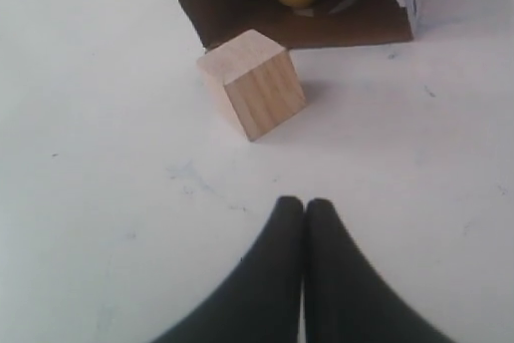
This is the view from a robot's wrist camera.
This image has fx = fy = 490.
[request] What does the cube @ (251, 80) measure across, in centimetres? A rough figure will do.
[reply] About 7 cm
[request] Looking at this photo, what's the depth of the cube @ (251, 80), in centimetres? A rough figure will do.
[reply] About 38 cm
